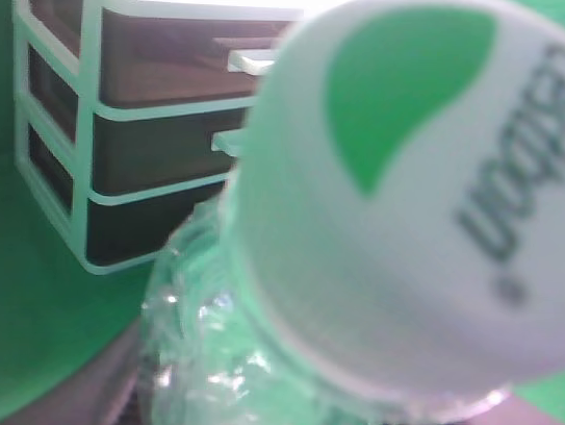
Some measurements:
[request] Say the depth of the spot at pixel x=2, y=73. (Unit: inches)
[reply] 23.1 inches.
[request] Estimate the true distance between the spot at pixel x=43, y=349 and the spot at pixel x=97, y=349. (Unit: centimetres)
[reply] 4.6 centimetres.
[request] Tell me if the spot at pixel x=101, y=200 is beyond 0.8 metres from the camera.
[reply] Nope.
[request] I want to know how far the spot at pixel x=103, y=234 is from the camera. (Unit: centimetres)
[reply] 52.3 centimetres.
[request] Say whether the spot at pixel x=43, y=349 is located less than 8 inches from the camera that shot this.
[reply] Nope.
